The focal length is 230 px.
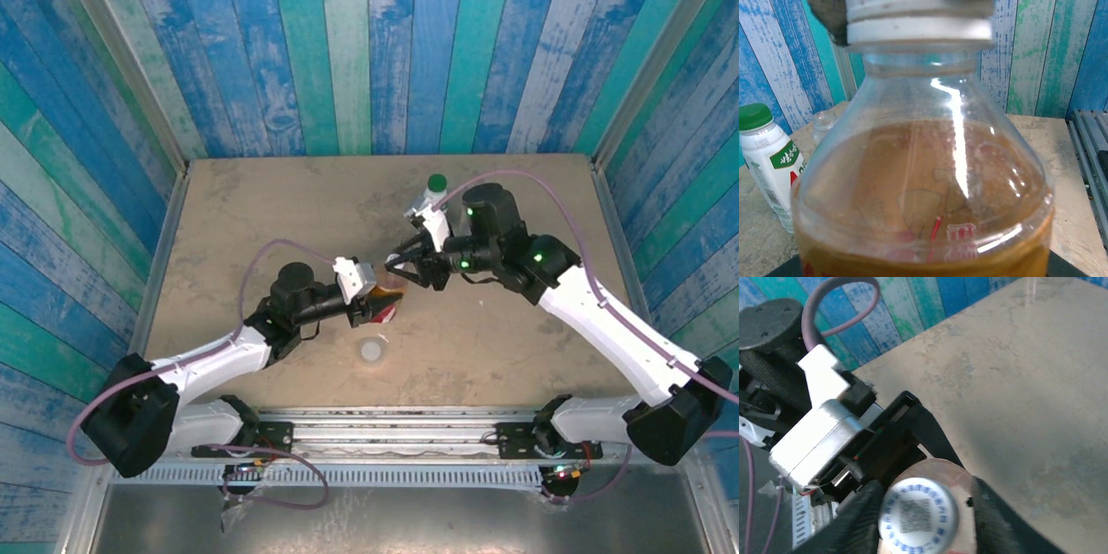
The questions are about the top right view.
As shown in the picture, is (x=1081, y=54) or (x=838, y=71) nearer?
(x=1081, y=54)

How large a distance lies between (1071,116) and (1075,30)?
0.227 m

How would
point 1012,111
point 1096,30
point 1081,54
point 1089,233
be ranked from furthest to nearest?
point 1012,111 → point 1081,54 → point 1096,30 → point 1089,233

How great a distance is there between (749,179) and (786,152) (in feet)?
0.913

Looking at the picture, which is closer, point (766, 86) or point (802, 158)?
point (802, 158)

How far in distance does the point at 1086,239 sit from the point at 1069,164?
164mm

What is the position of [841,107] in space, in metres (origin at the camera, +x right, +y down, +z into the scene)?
(-0.283, -0.104, 0.763)

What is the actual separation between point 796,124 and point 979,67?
1.841 feet

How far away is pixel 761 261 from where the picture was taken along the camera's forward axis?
1.034ft

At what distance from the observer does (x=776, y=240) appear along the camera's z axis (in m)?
0.343

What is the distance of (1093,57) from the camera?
540 mm

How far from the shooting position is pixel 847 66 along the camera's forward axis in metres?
0.793

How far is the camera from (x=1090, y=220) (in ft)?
1.074

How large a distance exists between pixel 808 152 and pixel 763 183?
270 mm

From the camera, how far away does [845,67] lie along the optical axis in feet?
2.599

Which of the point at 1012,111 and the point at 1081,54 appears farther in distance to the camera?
the point at 1012,111

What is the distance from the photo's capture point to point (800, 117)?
0.674 m

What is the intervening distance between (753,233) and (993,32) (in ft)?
2.180

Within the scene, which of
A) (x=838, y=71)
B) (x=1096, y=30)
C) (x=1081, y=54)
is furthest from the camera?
(x=838, y=71)

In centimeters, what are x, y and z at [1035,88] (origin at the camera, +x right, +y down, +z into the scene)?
(30.8, -14.0, 62.4)

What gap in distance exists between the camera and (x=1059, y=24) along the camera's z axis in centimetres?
52.8

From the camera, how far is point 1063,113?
2.086 ft

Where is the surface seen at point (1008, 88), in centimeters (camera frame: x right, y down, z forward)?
(24.4, -14.5, 64.8)
